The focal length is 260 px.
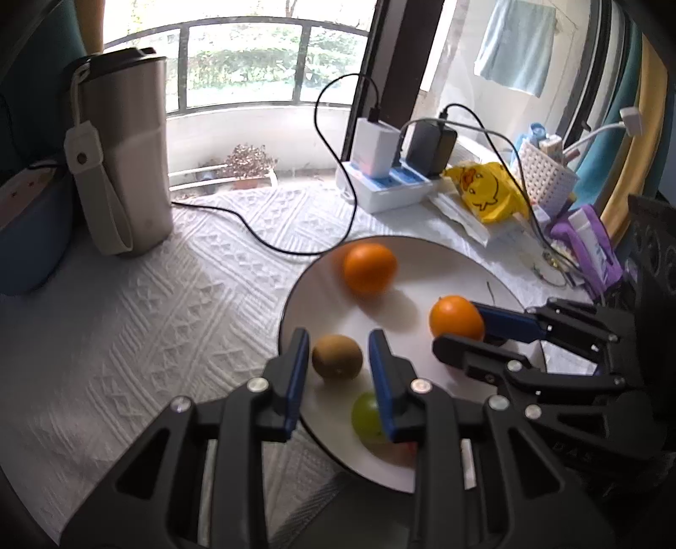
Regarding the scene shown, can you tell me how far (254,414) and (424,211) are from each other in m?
0.28

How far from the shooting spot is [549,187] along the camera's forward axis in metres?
0.28

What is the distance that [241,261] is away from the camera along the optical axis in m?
0.19

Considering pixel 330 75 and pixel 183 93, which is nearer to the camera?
pixel 183 93

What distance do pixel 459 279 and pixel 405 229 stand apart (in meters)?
0.09

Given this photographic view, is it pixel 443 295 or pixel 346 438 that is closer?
pixel 346 438

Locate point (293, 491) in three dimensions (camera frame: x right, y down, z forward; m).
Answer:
(-0.022, 0.110, 0.094)

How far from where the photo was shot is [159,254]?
17.8cm

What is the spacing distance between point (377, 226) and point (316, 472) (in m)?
0.22

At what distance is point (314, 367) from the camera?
0.12 meters

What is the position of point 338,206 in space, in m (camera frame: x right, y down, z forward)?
(0.003, -0.069, 0.265)

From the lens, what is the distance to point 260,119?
135.7 centimetres

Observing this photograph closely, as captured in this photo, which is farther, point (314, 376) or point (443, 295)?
point (443, 295)

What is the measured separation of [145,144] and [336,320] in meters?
0.18

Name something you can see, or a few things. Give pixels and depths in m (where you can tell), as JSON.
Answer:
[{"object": "white cloth", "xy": [169, 320], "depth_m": 0.144}, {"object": "green fruit", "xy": [366, 416], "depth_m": 0.102}, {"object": "black cable", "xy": [253, 232]}, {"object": "white basket", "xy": [544, 176], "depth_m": 0.284}, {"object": "brown kiwi", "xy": [336, 358], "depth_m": 0.119}, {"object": "steel tumbler", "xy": [127, 156], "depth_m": 0.115}]

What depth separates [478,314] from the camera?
0.14m

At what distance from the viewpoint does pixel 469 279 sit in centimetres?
19.2

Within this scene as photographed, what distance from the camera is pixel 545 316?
0.12 meters
